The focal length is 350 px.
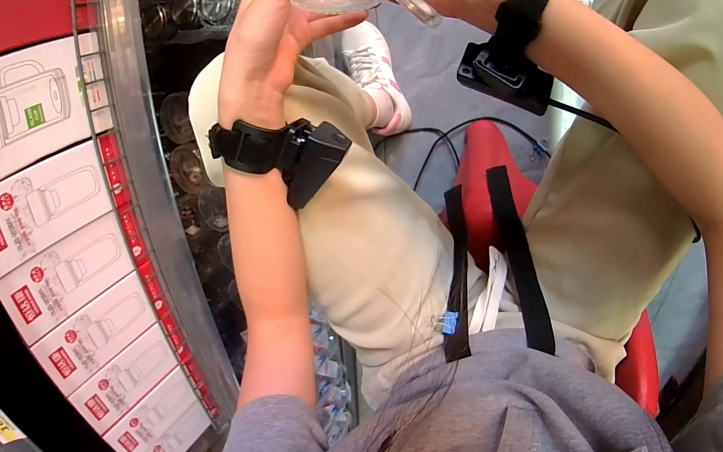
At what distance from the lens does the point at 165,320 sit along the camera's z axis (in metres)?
0.41

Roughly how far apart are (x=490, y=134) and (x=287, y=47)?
54.4 centimetres

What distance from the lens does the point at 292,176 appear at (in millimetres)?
268

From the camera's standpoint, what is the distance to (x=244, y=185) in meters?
0.25

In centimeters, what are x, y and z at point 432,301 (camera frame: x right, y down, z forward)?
(8.4, 8.8, 40.0)

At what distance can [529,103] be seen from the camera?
21.9cm

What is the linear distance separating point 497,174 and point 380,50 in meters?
0.38

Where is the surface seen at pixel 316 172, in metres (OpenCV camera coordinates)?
(-0.034, -0.041, 0.265)

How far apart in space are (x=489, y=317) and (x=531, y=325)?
0.163 feet

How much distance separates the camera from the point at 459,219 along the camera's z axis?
475mm

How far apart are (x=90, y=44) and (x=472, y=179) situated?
1.791 ft

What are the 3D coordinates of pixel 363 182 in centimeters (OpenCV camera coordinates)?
(0.2, -4.2, 33.7)

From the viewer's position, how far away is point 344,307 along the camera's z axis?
379mm

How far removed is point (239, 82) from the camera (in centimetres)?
20.0

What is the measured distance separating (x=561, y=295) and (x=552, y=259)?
0.04m

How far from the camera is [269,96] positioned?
223 millimetres

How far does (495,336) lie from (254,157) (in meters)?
0.30

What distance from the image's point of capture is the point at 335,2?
0.774 ft
